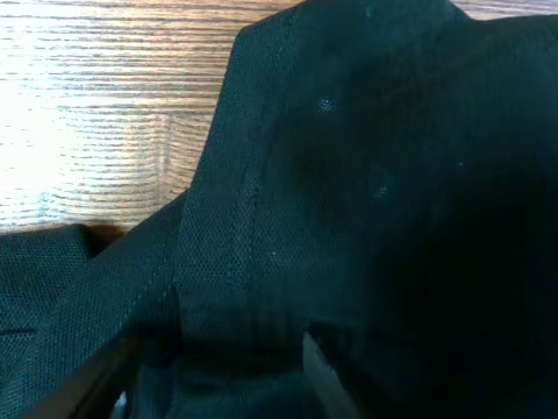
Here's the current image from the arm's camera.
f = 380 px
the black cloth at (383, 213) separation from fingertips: 5.8 cm.
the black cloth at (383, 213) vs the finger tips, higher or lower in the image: Higher.
